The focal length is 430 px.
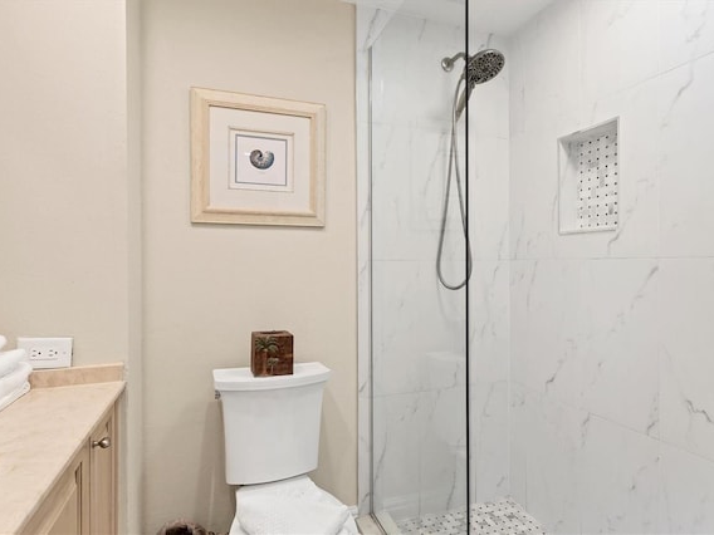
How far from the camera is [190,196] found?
1.75 metres

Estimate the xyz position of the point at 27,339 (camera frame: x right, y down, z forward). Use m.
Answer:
(-1.01, 0.22, 1.29)

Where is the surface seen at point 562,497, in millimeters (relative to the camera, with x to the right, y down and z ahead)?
(923, 1036, 1913)

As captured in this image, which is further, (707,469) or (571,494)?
(571,494)

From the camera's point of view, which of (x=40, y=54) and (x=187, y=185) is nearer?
(x=40, y=54)

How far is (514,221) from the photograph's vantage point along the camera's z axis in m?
2.25

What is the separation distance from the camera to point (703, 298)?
1365mm

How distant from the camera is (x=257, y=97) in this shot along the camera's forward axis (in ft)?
6.02

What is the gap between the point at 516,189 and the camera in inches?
88.1

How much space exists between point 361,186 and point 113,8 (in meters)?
1.11

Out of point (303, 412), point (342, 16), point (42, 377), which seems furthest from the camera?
point (342, 16)

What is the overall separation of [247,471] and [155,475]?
43 centimetres

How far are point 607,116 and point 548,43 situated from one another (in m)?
0.56

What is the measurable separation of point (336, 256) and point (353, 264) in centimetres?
9

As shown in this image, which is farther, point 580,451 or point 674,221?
point 580,451

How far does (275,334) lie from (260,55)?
3.94ft

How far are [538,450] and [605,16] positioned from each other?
1942mm

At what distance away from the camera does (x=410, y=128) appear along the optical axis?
5.16ft

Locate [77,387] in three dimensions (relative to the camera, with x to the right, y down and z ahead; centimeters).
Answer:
(-86, 37, 131)

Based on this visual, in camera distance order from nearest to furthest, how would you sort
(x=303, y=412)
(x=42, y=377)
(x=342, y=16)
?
1. (x=42, y=377)
2. (x=303, y=412)
3. (x=342, y=16)

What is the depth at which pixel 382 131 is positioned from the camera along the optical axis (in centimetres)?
185

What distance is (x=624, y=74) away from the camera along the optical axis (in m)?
1.65

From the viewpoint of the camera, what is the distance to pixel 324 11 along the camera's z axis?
6.36 ft
